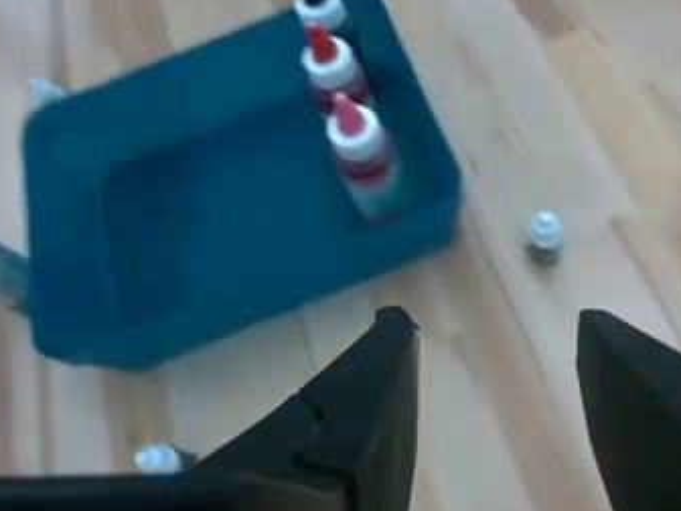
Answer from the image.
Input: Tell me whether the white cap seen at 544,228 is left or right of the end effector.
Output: right
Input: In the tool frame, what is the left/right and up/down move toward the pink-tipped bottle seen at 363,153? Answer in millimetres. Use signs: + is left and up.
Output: [+50, -33]
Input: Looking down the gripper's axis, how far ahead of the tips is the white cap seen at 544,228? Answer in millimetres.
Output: 248
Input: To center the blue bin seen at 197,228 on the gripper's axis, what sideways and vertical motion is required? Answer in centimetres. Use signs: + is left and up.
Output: [+17.7, -10.8]
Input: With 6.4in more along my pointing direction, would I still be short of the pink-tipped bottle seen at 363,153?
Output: yes
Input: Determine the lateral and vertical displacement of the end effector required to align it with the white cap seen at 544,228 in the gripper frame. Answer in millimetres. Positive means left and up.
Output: [-49, -77]
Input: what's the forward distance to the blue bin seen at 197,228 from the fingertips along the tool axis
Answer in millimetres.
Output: 327
